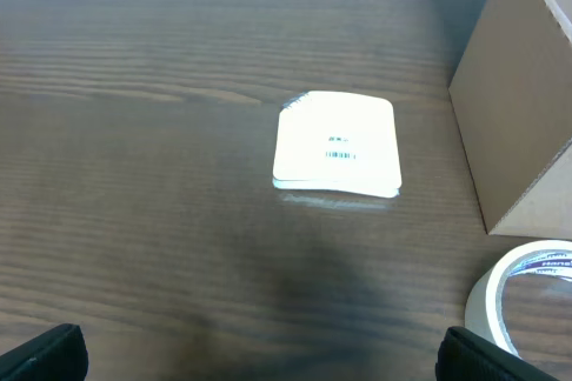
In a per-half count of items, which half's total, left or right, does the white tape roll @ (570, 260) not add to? left
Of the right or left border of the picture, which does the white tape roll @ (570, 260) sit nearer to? right
